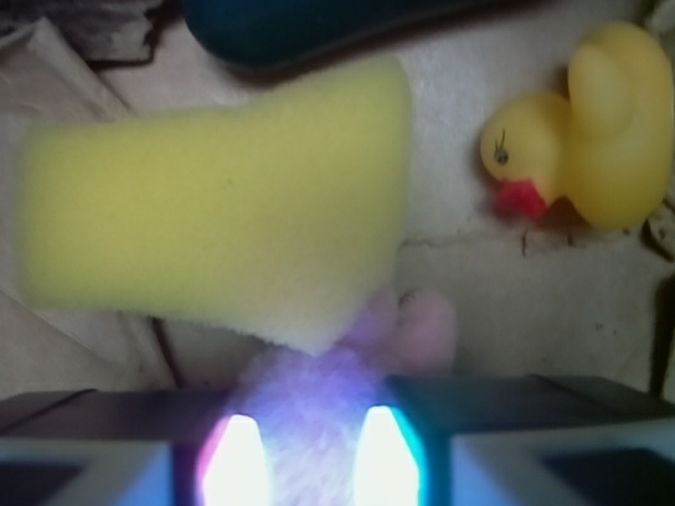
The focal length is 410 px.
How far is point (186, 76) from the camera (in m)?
0.083
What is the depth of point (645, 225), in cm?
8.1
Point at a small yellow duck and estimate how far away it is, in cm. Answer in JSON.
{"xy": [596, 149], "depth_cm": 6.1}
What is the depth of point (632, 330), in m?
0.084
